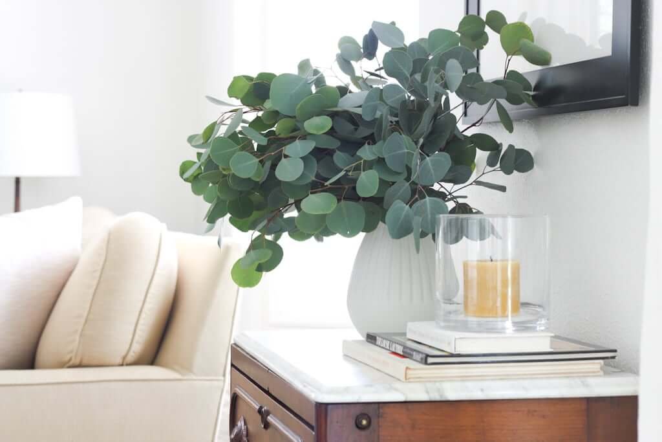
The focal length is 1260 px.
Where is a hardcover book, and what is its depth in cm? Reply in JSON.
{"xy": [465, 369], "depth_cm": 159.8}
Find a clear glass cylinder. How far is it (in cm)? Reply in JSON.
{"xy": [492, 272], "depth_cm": 166.1}
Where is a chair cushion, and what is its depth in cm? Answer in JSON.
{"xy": [114, 299], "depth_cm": 280.0}
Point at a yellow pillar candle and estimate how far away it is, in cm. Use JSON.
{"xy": [491, 287], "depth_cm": 165.8}
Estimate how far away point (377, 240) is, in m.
1.881
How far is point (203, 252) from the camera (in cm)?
308.0
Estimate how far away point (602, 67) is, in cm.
176.3
